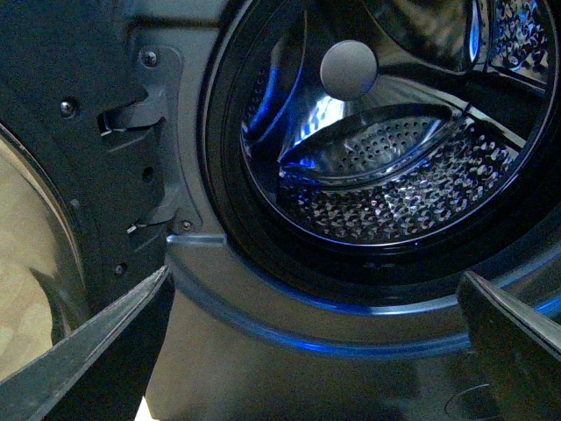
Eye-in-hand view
<question>How far does the TCP still need to travel forward to reach the level of the washing machine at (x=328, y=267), in m?</question>
<answer>About 0.249 m.</answer>
<question>how far left-right is the washing machine relative to the hand
Report lengths in m.</question>
<answer>0.047 m to the right.</answer>
